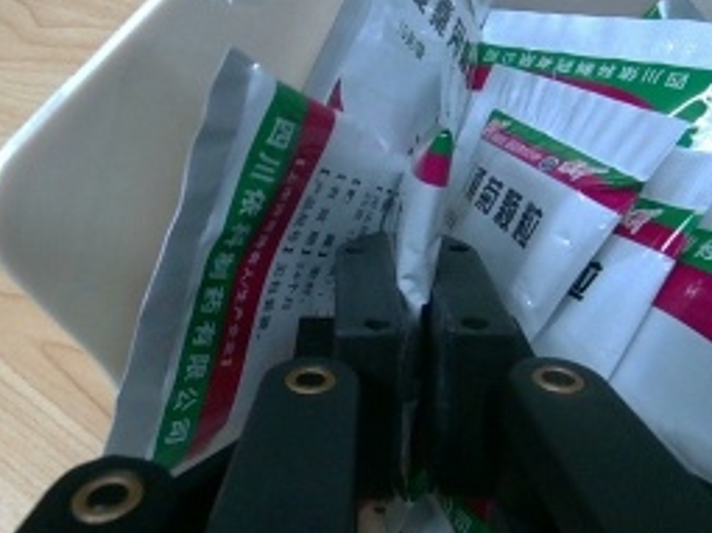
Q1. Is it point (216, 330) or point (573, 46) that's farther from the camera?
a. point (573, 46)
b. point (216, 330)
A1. a. point (573, 46)

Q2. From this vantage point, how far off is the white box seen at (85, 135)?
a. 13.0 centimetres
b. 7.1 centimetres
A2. b. 7.1 centimetres

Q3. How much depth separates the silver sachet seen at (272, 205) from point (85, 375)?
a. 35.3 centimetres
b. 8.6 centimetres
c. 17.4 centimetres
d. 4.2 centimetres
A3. b. 8.6 centimetres

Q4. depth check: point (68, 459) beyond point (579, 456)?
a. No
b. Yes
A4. b. Yes

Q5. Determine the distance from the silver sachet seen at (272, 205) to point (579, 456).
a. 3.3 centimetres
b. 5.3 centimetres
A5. b. 5.3 centimetres

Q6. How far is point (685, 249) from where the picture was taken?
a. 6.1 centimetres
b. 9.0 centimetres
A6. b. 9.0 centimetres

